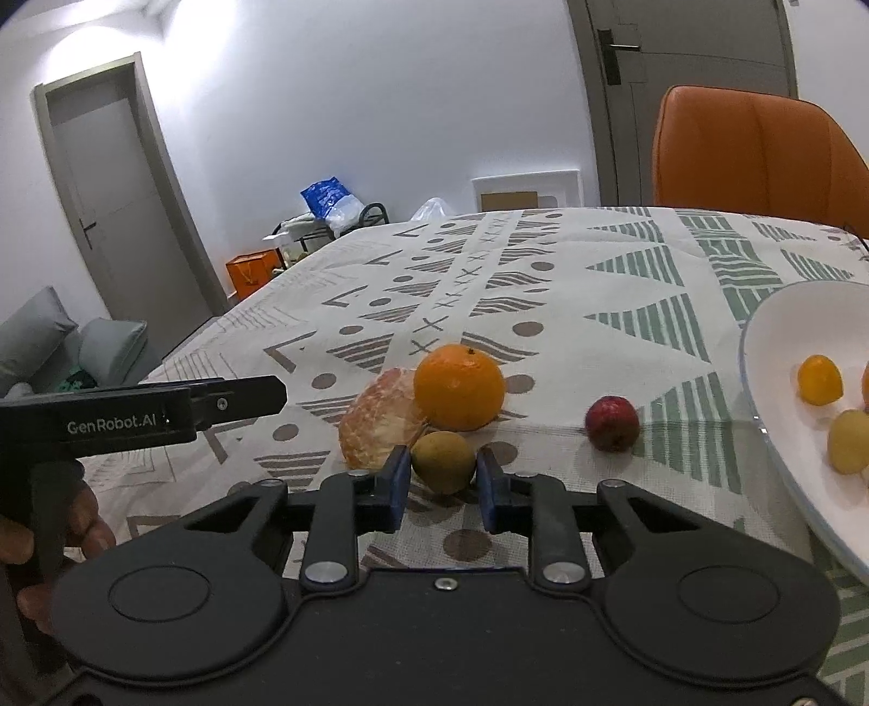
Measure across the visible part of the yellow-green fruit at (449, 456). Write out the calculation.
Actual span ~ 2.1 cm
Opposite edges: (422, 479), (467, 443)
Span in the image = sqrt((467 - 422)**2 + (479 - 443)**2) = 58 px
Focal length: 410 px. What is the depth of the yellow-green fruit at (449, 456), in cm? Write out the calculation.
Depth = focal length * actual span / span in the image = 410 * 2.1 / 58 = 14.8 cm
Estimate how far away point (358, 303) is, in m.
0.331
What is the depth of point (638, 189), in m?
1.353
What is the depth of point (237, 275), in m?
2.339
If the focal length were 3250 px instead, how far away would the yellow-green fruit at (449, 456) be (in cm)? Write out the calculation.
Depth = focal length * actual span / span in the image = 3250 * 2.1 / 58 = 117.7 cm
